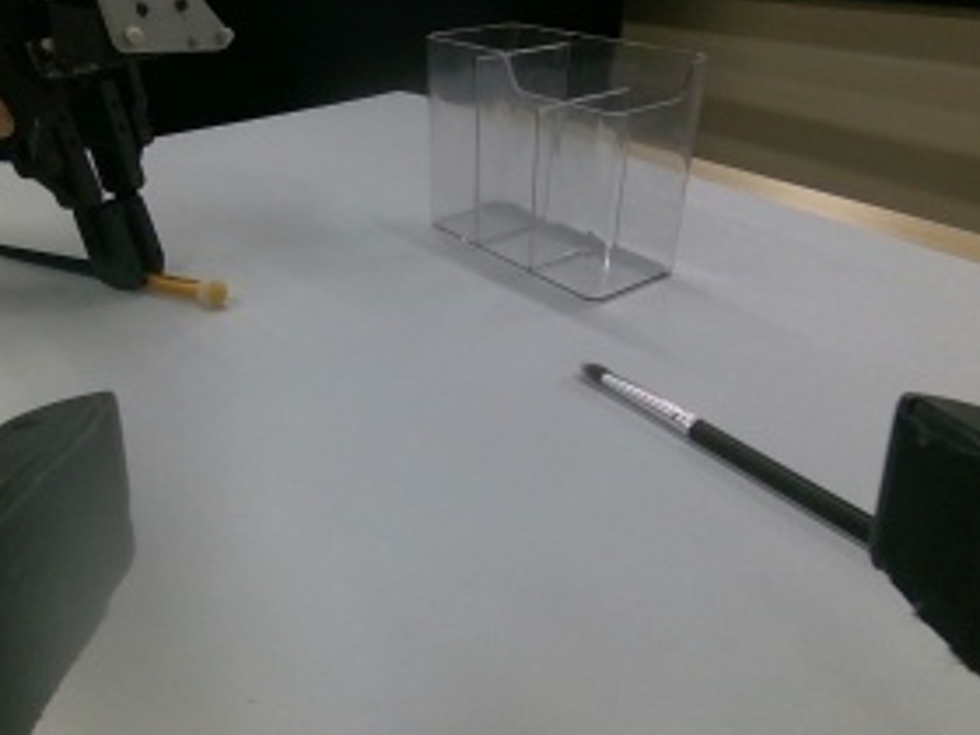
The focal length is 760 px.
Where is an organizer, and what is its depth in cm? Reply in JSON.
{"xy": [561, 106], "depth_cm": 31.6}
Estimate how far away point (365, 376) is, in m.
0.30
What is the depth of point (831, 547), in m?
0.22
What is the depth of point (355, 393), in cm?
28.8
